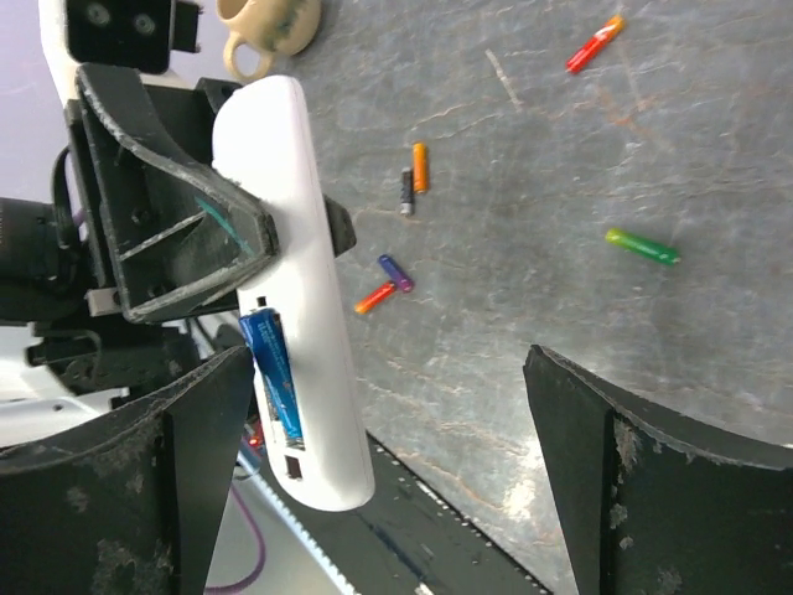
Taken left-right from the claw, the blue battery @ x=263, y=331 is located 0.039 meters to the left.
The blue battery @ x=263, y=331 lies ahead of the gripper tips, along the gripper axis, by 0.008 meters.
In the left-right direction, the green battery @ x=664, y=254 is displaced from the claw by 0.164 meters to the right.
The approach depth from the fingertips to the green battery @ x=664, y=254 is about 0.118 meters.
